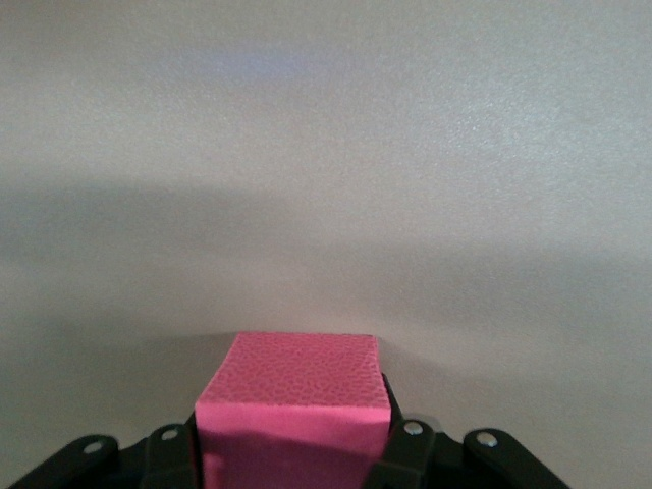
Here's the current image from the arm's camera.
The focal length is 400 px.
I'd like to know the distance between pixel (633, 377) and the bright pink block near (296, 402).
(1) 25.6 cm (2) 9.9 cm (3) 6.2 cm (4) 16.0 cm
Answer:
4
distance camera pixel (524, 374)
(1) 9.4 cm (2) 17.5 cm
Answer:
2
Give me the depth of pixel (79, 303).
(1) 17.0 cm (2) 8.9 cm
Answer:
1
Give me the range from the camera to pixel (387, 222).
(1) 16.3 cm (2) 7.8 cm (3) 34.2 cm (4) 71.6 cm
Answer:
1
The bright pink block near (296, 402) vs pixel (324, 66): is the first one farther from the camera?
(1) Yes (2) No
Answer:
2
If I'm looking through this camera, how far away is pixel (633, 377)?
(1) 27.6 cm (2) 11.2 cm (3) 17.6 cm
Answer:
3
